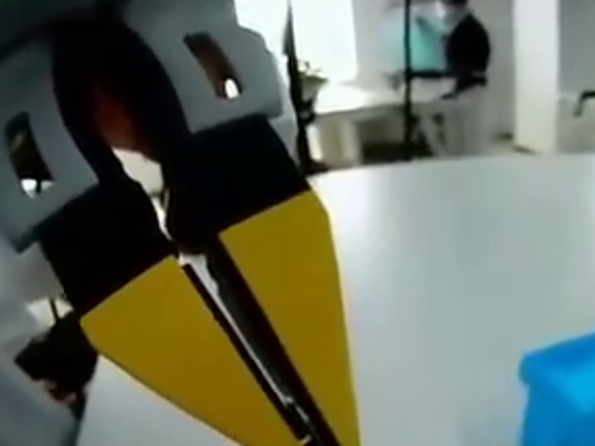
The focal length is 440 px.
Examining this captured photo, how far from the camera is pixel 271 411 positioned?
7.9 centimetres

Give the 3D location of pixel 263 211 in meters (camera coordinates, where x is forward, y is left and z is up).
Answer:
(0.090, 0.007, 0.002)

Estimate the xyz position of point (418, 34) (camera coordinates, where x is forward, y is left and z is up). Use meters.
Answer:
(1.819, -0.474, 0.883)

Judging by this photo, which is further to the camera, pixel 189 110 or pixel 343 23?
pixel 343 23

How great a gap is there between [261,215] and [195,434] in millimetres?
209

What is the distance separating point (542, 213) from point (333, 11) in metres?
3.341

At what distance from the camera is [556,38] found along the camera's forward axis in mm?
2861

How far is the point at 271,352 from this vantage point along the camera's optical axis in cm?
8.5

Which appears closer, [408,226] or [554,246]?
[554,246]

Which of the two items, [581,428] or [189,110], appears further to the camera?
[581,428]

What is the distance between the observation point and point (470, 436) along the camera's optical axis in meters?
0.202

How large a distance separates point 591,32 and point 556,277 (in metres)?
3.789

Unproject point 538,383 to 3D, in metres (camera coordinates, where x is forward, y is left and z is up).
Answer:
(0.167, -0.108, -0.069)

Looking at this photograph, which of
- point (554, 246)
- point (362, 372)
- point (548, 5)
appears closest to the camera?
point (362, 372)

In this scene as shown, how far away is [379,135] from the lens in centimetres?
247.5

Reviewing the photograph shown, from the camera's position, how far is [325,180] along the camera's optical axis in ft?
2.386

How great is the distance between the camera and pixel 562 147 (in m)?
2.924

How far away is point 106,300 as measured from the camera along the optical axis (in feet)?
0.261

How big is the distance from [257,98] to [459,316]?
26.6 cm

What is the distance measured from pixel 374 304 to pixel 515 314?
11.2 cm

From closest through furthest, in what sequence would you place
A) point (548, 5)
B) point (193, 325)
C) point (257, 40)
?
1. point (193, 325)
2. point (257, 40)
3. point (548, 5)

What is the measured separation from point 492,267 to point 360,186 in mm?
319

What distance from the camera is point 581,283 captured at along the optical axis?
0.326 m
